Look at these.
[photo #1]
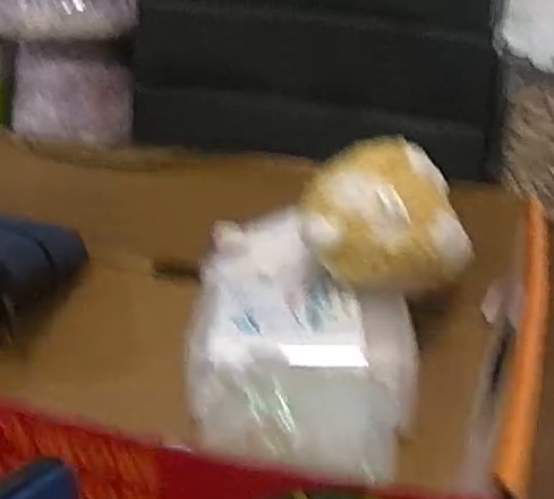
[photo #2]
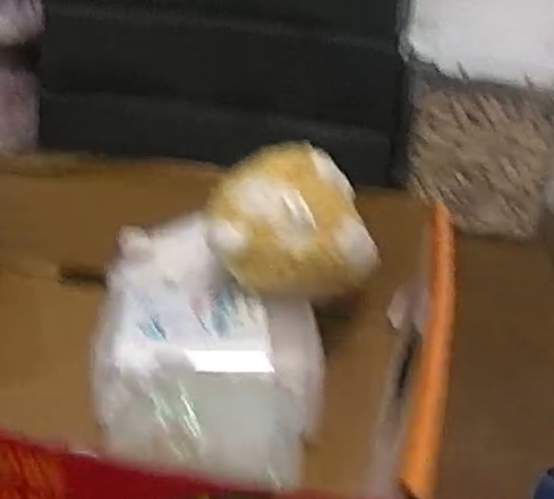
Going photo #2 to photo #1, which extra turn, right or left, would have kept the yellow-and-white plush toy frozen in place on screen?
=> right
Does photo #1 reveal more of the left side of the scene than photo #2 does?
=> yes
